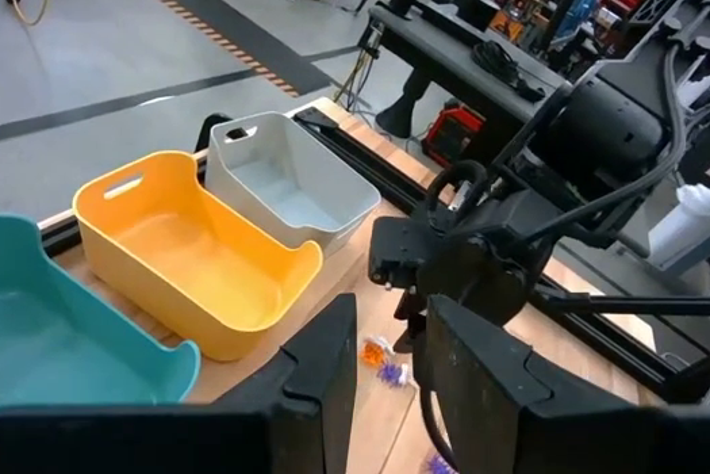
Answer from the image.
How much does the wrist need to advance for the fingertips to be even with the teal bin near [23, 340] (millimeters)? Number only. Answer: 194
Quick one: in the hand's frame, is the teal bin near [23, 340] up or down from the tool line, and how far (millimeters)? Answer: down: 136
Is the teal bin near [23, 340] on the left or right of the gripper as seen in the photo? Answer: left
